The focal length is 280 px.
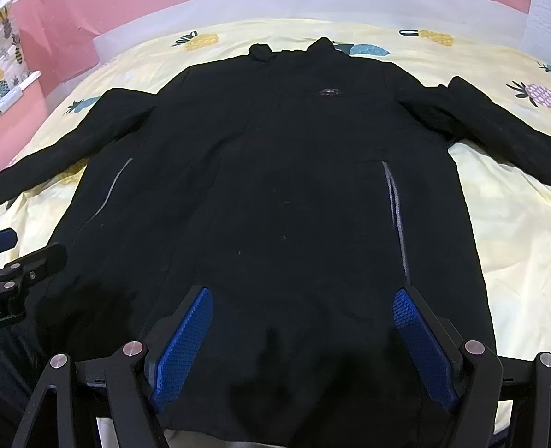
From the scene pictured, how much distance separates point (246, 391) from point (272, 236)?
131 mm

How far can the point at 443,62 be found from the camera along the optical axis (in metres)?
0.54

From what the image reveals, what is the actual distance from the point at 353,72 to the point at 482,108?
0.24 metres

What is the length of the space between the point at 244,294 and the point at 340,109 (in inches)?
11.84

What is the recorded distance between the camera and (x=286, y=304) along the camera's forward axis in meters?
0.21

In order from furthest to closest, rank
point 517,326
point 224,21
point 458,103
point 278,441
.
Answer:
point 224,21, point 458,103, point 517,326, point 278,441

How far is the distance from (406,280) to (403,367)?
0.07 metres

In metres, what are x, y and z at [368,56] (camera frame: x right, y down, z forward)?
(0.213, -0.397, 0.565)

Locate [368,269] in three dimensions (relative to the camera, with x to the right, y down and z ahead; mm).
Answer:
(75, 38, 221)

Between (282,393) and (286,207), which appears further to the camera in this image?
(286,207)

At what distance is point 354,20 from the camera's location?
0.70m

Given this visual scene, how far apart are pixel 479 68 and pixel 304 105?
54.6cm

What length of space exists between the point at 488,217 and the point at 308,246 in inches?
8.79

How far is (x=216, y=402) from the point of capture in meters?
0.17

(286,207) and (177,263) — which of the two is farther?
(286,207)

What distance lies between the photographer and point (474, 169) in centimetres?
31.3

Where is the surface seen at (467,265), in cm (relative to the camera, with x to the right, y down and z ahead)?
(16.7, 3.8, 20.7)

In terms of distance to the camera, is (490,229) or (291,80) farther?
(291,80)

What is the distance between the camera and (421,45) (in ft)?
1.95

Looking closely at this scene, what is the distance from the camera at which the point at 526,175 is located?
0.951ft

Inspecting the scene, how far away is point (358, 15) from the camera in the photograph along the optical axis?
686 mm

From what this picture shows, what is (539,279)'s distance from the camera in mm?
201

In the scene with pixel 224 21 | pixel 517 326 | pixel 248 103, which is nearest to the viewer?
pixel 517 326
